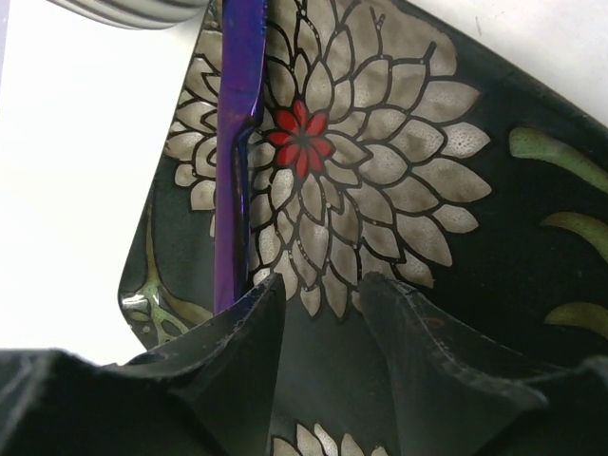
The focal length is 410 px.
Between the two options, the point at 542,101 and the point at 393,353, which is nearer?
the point at 542,101

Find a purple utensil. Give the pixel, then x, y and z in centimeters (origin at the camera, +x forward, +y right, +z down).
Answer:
[237,142], at (16.2, -2.5, -3.3)

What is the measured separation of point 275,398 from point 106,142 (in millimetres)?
184

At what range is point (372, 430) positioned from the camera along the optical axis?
16.1 cm

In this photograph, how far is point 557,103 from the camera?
9.4cm

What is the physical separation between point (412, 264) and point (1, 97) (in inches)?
14.11

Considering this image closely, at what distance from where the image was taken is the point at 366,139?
143 mm

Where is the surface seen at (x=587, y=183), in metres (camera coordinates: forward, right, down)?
(0.096, 0.071, -0.011)

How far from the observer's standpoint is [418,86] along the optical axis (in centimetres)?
12.2

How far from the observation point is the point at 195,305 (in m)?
0.213

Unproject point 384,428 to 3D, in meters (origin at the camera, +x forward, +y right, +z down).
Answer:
(0.157, 0.032, 0.079)

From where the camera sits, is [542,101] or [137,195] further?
[137,195]

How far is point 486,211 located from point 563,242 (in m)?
0.023

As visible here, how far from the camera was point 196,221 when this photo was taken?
0.202 m

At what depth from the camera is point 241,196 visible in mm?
172

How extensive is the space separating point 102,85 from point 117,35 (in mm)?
33

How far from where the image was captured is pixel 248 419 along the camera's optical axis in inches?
3.45

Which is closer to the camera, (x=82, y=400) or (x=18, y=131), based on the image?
(x=82, y=400)
